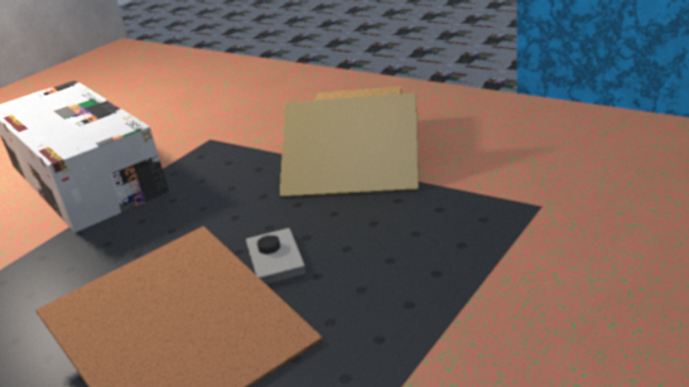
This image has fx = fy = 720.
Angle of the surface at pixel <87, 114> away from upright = 90 deg
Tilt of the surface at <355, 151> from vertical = 54 deg
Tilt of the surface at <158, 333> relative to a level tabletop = 12 deg
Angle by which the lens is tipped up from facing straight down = 61 deg
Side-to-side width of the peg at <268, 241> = 2 centimetres
